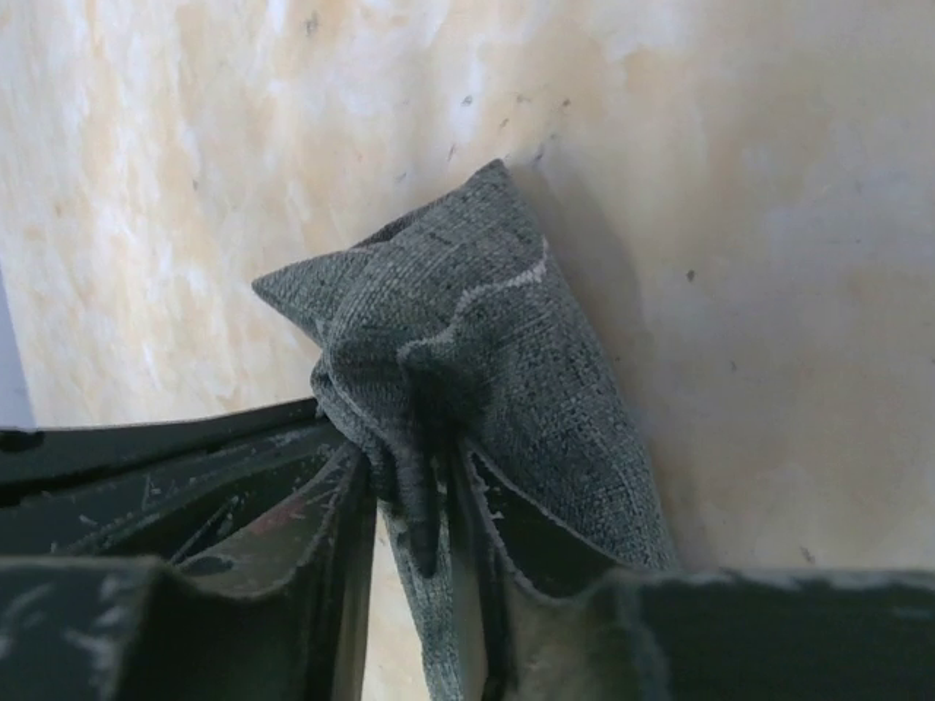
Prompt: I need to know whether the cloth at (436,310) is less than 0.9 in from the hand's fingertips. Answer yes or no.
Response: No.

